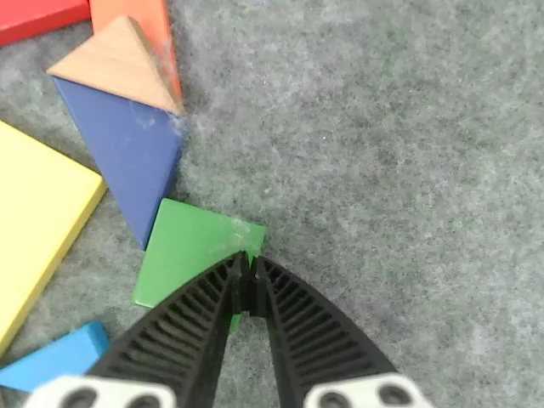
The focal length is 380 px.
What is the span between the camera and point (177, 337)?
3.57 inches

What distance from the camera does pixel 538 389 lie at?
5.65 inches

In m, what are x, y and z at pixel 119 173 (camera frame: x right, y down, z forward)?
(-0.051, -0.009, 0.132)

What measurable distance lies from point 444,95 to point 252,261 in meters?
0.094

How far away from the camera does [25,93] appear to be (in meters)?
0.138

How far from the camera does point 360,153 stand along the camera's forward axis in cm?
14.1

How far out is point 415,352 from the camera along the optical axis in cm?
14.2

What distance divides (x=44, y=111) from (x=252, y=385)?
0.398ft

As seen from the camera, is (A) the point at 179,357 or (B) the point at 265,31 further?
(B) the point at 265,31

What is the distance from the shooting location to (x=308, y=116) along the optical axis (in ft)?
0.472

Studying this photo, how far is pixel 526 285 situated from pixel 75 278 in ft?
0.532

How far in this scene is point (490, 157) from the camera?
5.65 inches

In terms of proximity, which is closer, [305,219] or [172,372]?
[172,372]

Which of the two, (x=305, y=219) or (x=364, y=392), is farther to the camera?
(x=305, y=219)

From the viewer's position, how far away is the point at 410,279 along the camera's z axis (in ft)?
0.465

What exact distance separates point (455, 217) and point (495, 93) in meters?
0.049

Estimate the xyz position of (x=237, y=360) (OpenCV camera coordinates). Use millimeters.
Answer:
(-10, 56, 135)

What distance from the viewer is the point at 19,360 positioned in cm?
12.5

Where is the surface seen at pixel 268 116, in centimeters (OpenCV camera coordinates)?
(0.0, -3.1, 14.3)

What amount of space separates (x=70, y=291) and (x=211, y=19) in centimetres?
10.9

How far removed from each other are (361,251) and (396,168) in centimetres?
3.3
